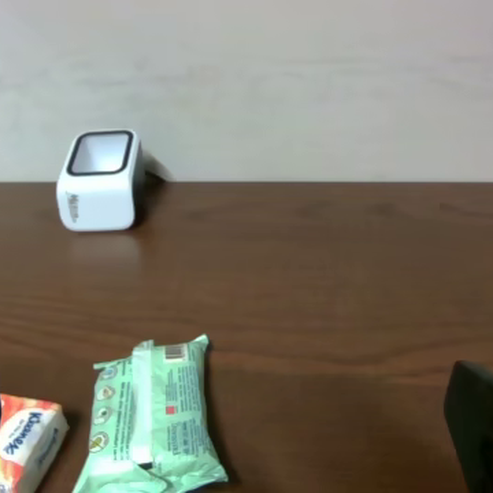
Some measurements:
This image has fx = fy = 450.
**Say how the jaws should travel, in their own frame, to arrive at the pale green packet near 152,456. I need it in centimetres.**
Left by 3.4 cm, down by 12.9 cm, forward by 9.5 cm

